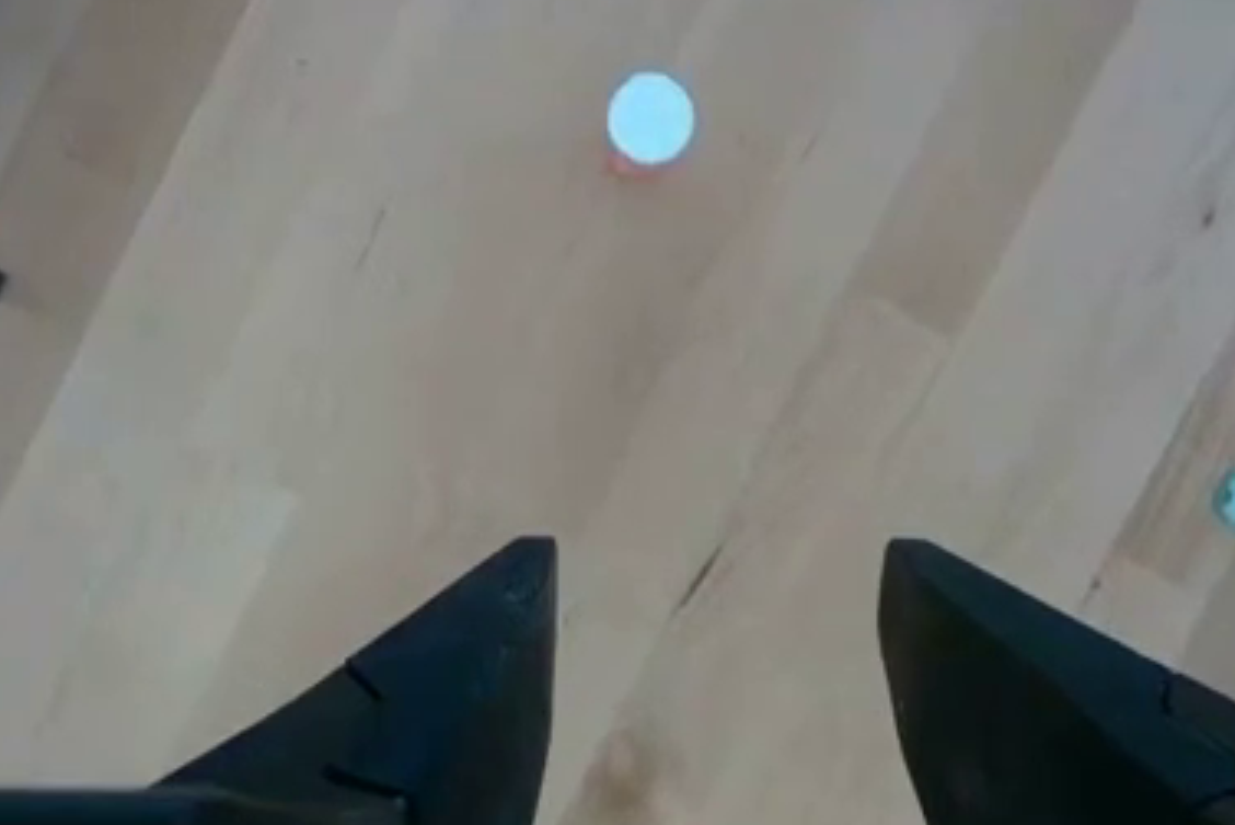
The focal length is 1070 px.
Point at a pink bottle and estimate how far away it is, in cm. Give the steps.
Pixel: (651, 126)
Opposite edges: (650, 73), (650, 169)
Size in the image = 169 - 73 = 96 px
Actual size ~ 3.0 cm
Depth = focal length * actual size / size in the image = 1070 * 3.0 / 96 = 33.4 cm
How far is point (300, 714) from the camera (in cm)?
7.0
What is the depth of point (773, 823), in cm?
42.2
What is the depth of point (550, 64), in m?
0.38
